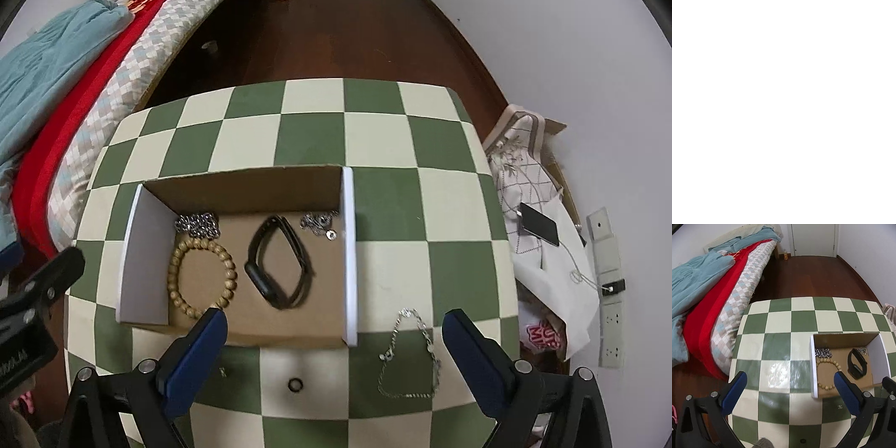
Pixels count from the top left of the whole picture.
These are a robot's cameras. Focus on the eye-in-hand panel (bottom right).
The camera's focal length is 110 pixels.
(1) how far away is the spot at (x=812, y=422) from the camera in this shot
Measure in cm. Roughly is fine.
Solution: 17cm
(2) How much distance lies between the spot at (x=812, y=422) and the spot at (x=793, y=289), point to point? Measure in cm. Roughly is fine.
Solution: 113cm
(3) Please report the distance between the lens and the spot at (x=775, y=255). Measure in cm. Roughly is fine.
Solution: 160cm
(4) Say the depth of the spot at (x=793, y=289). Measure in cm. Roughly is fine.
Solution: 106cm
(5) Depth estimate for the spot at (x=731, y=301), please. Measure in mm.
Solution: 389mm
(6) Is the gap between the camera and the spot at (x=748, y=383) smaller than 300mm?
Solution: yep
